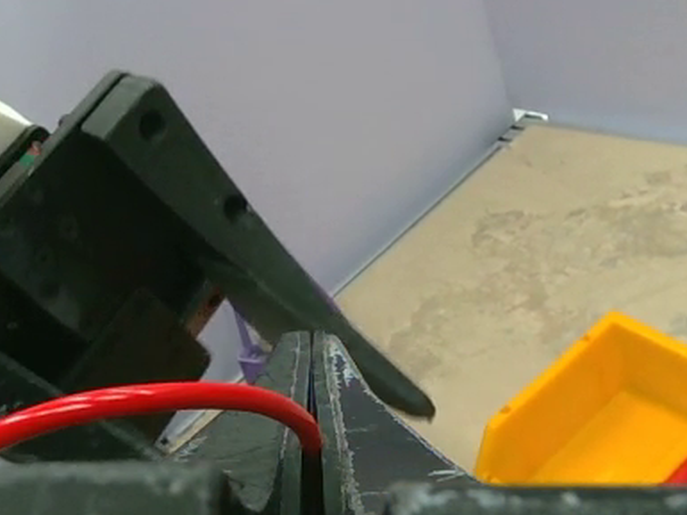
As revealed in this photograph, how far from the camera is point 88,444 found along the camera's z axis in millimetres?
168

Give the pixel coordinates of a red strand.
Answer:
(145, 405)

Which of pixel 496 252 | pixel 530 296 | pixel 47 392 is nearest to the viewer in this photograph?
pixel 47 392

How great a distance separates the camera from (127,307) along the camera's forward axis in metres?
0.192

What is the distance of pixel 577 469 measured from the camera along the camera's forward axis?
55.1 cm

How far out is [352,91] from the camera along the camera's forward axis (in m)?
0.849

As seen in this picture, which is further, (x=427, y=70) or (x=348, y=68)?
(x=427, y=70)

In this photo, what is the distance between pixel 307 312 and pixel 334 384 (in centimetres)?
8.0

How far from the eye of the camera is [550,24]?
35.13 inches

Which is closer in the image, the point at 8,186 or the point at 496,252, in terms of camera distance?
the point at 8,186

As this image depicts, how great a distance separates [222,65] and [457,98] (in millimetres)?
363

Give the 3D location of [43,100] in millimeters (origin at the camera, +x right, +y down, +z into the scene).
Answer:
(-276, -144, 635)

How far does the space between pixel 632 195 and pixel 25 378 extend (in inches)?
29.05

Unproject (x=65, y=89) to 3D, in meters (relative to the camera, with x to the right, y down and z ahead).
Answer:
(-0.259, -0.156, 0.644)

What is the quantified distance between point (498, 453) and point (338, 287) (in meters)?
0.385

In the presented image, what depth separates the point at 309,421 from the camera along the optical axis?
9.4 centimetres

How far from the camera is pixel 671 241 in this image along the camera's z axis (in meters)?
0.705

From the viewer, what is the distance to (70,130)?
17.1 centimetres
